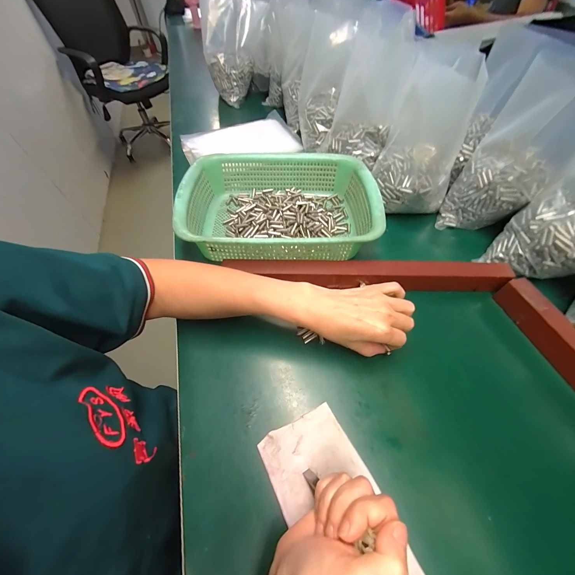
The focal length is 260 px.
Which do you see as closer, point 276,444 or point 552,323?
point 276,444

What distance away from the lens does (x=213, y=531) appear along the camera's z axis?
238 mm

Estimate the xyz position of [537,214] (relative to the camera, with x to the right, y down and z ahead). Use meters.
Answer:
(0.337, -0.099, 0.353)

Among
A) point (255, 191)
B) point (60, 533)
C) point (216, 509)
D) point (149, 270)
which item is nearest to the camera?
point (60, 533)

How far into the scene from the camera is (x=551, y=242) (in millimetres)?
336

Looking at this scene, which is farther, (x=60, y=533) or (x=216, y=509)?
(x=216, y=509)

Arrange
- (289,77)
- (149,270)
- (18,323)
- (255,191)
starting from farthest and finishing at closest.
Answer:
(289,77), (255,191), (149,270), (18,323)

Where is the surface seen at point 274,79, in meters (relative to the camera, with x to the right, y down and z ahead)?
(-0.035, -0.545, 0.686)

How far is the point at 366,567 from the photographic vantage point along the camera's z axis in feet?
0.497

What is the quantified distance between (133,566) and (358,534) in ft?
0.473

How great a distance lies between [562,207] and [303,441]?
44.3cm

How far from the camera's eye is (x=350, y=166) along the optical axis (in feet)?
1.510

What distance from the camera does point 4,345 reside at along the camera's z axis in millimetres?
157

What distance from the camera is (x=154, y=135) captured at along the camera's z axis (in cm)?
201.2

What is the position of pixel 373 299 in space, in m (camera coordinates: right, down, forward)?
(0.093, 0.013, 0.282)

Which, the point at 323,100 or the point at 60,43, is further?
the point at 60,43

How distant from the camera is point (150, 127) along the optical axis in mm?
1912

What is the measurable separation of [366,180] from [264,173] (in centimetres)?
18.2

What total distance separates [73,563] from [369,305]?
27.0 centimetres

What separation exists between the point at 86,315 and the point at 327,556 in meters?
0.243

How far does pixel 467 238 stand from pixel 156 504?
1.806 feet

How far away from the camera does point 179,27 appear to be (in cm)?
117.9

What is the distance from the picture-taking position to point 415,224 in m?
0.479
